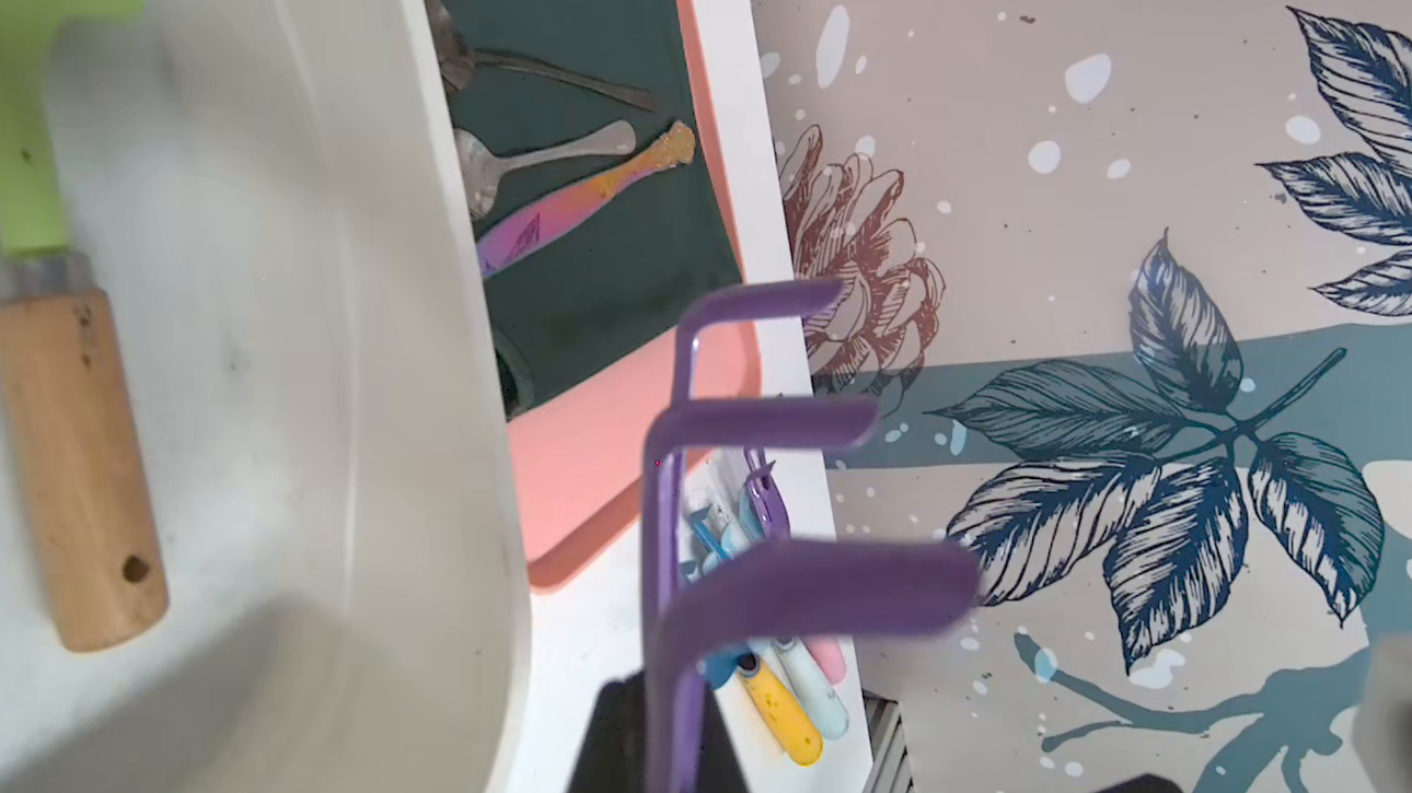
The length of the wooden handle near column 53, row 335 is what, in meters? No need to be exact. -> about 0.08 m
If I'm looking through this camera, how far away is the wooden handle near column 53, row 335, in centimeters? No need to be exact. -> about 17 cm
